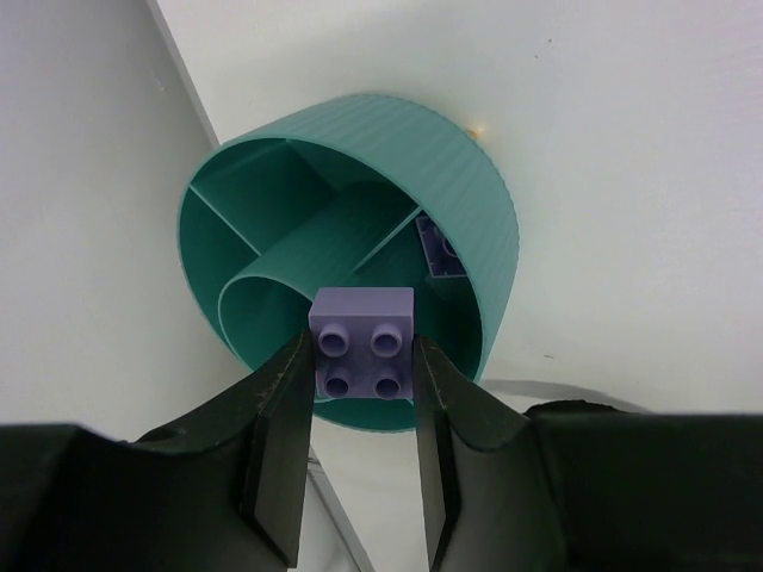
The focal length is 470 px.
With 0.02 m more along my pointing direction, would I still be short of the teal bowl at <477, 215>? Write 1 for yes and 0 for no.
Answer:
1
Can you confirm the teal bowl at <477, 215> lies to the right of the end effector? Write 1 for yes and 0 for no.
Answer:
1
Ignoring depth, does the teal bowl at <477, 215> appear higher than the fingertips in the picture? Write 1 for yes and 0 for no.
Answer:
1
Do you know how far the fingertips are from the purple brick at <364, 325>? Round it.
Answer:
1 cm
